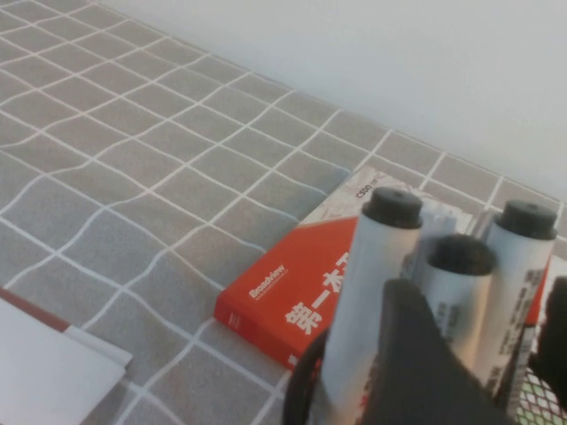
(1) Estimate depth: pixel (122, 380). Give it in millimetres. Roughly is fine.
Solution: 237 mm
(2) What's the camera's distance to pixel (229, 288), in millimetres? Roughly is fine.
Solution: 271 mm
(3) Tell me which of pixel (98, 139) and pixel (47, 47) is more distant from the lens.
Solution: pixel (47, 47)
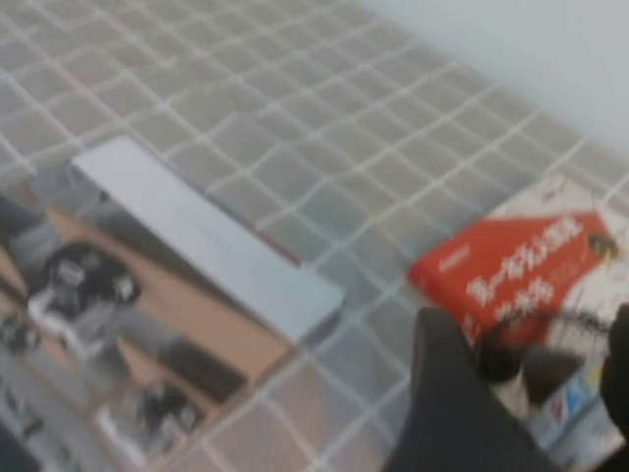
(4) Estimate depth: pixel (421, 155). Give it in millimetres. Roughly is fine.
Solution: 474 mm
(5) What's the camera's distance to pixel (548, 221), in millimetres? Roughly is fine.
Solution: 419 mm
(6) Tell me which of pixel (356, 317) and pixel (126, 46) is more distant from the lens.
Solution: pixel (126, 46)
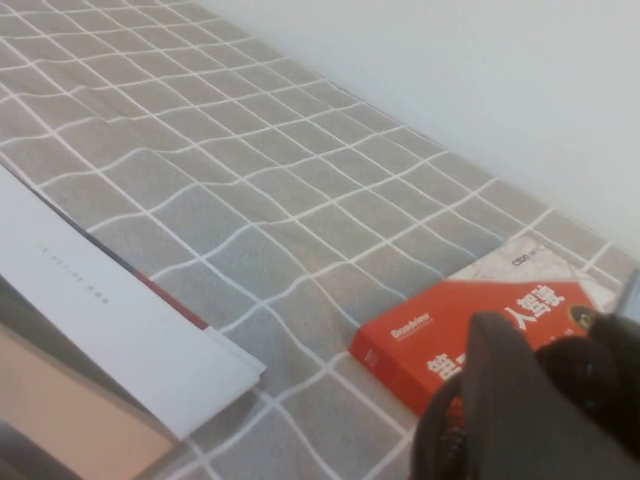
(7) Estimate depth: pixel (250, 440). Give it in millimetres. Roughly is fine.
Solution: 237 mm
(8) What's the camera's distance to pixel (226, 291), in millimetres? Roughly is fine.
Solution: 302 mm
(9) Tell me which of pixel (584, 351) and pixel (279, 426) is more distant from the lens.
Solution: pixel (279, 426)
